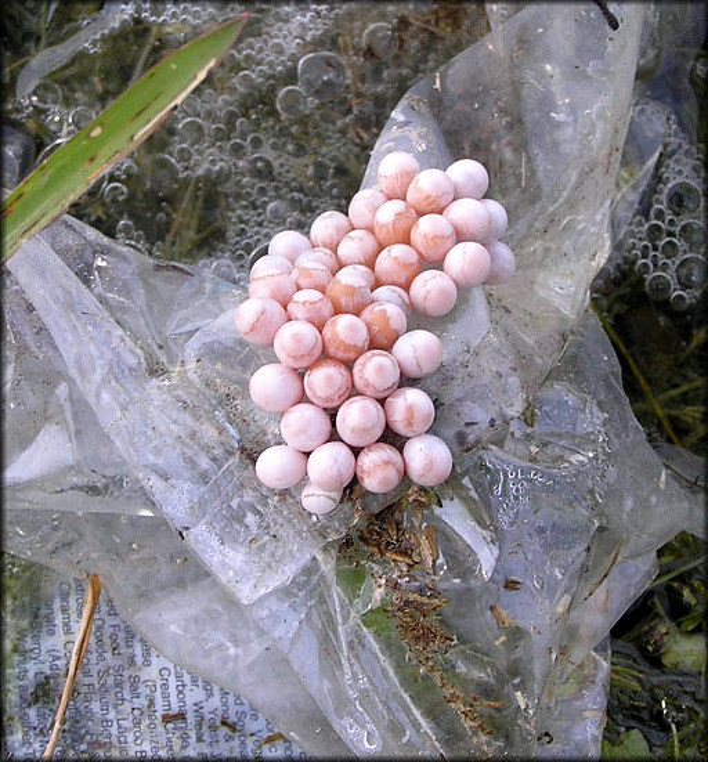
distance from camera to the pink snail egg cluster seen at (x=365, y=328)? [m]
approx. 0.103 metres

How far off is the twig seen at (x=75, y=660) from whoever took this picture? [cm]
approx. 12.1 centimetres

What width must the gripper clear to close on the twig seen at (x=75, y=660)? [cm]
approx. 0.1 centimetres

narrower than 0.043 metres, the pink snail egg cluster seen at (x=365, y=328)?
yes

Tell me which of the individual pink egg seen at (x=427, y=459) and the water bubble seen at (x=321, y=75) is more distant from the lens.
the water bubble

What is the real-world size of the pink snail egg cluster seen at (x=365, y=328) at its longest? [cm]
approx. 3.2 centimetres

